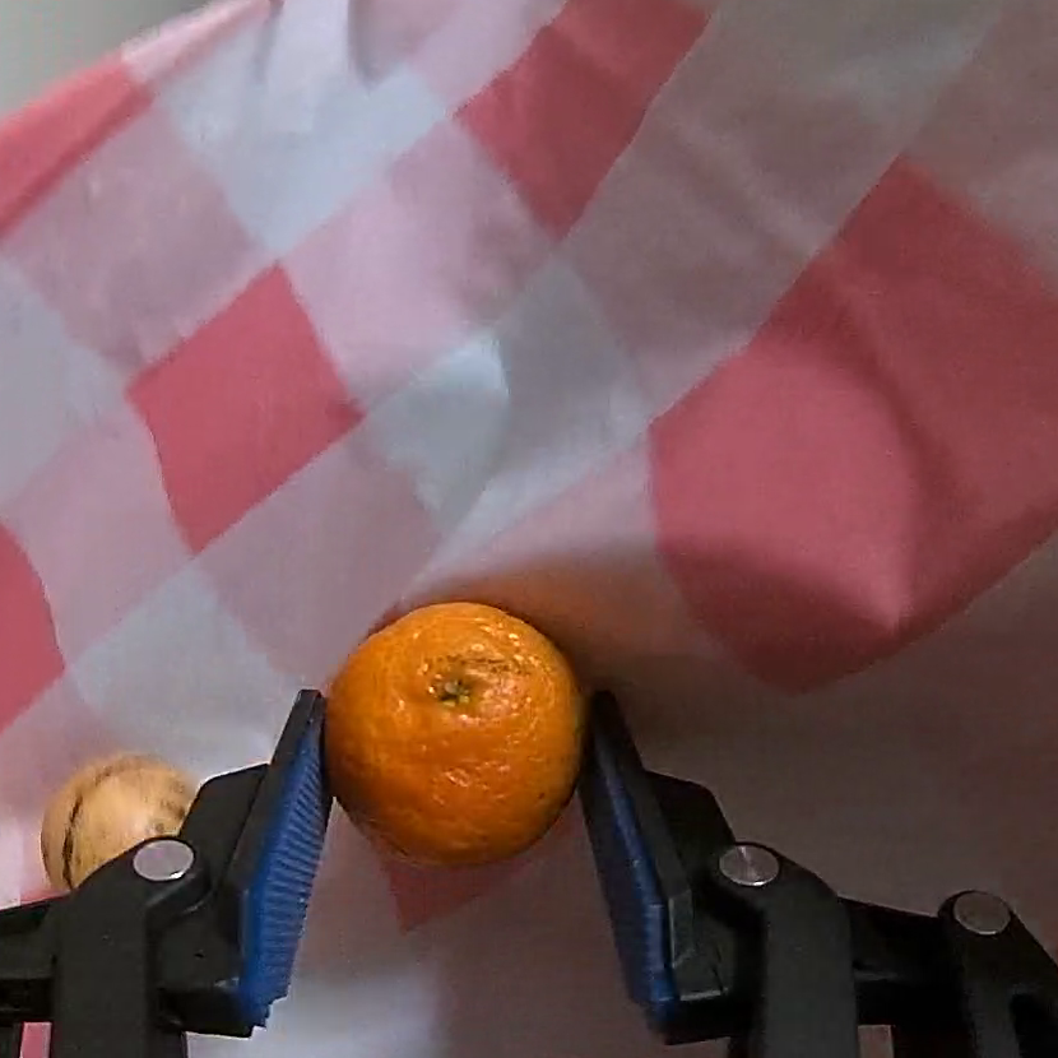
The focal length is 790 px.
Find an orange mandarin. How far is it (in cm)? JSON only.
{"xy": [456, 729], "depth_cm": 9.7}
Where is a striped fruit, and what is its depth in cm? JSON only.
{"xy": [111, 816], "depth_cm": 14.6}
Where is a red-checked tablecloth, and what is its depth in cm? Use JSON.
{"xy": [246, 428], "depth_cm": 18.7}
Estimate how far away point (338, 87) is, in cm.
17.3
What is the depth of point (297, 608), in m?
0.185
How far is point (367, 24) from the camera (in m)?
0.166
